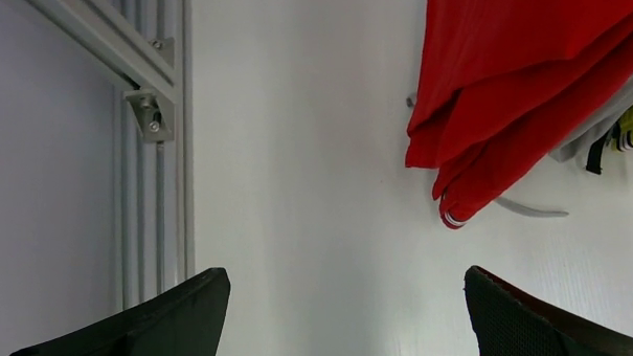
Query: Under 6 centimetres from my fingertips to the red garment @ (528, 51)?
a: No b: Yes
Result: a
